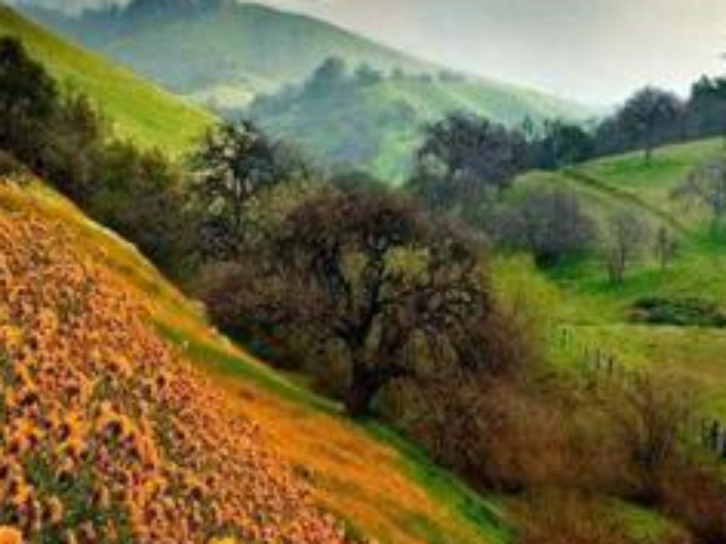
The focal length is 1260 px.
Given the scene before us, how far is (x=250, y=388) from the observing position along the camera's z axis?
143ft

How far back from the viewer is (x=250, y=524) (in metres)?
14.0

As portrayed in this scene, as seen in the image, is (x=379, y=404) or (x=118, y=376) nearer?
(x=118, y=376)

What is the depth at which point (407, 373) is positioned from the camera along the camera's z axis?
5152cm

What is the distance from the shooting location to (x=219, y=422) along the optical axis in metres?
21.5

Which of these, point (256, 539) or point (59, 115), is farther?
point (59, 115)

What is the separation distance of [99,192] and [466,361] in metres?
25.6

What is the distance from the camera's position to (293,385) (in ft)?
169

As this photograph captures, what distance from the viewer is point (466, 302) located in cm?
5287

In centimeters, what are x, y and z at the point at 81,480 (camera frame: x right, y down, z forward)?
(-224, 170, 1057)

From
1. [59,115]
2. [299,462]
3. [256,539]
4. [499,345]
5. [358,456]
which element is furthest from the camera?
[59,115]

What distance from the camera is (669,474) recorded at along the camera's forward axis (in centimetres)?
6609

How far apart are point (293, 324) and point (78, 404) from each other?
134ft

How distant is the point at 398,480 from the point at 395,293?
1520cm

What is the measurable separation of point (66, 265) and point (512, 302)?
5737 cm

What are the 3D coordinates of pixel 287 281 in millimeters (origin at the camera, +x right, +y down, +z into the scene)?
(-3077, 420, 54231)

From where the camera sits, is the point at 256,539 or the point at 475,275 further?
the point at 475,275

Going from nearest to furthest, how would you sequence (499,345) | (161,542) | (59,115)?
1. (161,542)
2. (499,345)
3. (59,115)

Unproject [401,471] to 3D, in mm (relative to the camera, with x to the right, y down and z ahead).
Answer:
(1308, 6772, 42581)

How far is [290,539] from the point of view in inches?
633

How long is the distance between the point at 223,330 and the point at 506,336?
14367mm

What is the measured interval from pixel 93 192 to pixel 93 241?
76.3 feet

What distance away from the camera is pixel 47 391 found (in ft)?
37.9
